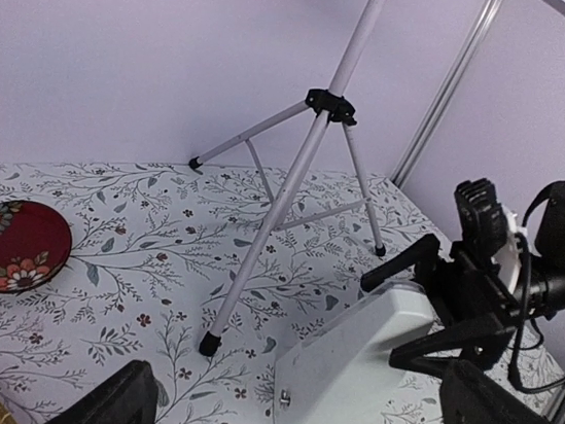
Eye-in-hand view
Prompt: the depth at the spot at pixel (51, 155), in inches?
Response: 19.8

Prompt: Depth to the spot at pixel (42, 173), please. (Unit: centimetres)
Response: 48.1

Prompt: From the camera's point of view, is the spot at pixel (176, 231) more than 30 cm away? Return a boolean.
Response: True

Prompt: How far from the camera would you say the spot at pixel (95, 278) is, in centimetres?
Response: 38.4

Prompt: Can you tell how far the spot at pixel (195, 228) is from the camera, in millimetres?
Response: 523

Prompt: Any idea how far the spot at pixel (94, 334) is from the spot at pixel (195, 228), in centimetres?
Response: 23.3

